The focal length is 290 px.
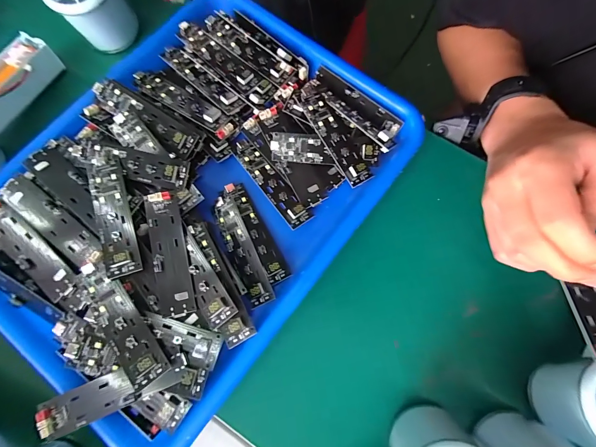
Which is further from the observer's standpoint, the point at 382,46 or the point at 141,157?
the point at 382,46

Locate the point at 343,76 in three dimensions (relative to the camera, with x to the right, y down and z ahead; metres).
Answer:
(0.039, -0.128, 0.253)

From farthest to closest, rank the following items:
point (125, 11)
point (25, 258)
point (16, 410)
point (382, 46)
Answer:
point (382, 46), point (125, 11), point (16, 410), point (25, 258)

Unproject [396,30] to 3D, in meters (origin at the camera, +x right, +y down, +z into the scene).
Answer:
(0.173, -0.341, 0.513)

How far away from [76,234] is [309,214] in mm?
174

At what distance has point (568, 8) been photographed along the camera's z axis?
21.3 cm

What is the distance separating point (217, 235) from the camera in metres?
0.239

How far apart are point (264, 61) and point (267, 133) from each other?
0.238ft

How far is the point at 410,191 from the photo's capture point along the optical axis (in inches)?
11.37

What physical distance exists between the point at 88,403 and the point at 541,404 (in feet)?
0.991

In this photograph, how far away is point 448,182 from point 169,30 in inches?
11.51

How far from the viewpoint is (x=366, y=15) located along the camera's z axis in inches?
19.57

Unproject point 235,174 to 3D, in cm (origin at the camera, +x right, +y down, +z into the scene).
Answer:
(-5.5, -4.3, 25.6)

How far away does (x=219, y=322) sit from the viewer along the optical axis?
0.659ft

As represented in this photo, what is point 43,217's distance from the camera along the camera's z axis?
21.2 cm

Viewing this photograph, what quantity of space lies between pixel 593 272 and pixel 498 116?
5.92 inches

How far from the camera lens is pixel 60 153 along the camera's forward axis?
0.232 m

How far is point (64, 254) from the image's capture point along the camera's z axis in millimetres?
209

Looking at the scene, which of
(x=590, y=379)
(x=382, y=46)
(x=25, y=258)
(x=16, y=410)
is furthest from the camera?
(x=382, y=46)

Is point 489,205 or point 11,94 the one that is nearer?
point 489,205

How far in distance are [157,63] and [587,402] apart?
396 mm

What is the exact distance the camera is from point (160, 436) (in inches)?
7.55

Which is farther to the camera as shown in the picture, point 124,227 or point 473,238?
point 473,238
